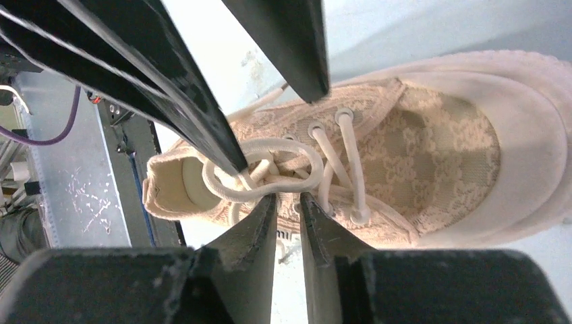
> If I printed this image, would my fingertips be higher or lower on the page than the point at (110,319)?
higher
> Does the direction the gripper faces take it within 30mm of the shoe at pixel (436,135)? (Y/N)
N
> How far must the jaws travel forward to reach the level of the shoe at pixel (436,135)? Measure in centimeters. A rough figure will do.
1cm
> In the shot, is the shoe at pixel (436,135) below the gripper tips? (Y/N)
N
